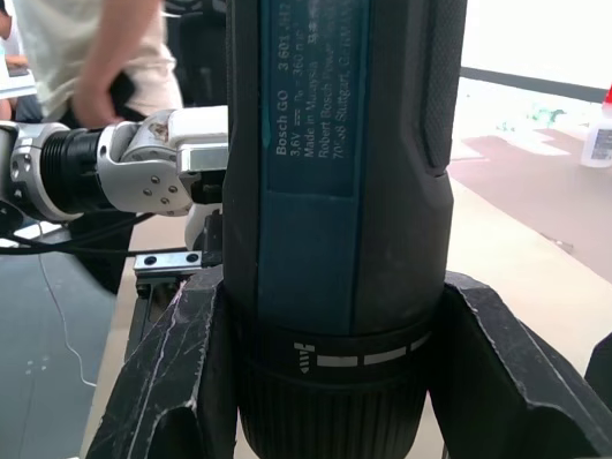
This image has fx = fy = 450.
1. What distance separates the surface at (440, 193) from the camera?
68 millimeters
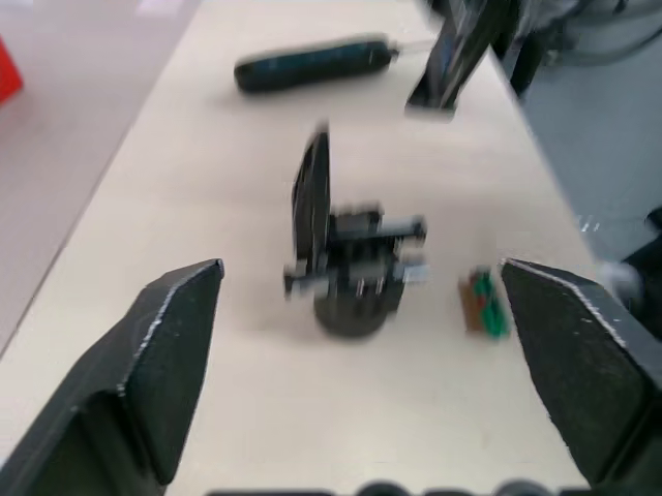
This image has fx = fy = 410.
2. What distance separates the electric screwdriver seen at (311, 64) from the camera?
412 millimeters
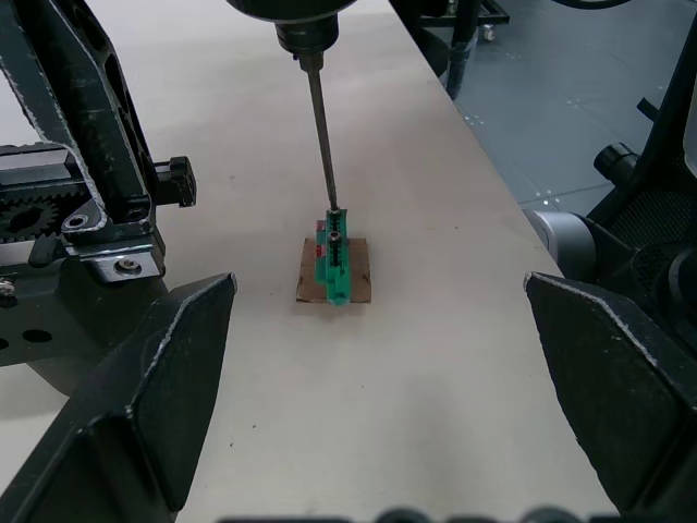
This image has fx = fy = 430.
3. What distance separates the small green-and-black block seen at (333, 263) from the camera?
161 millimeters
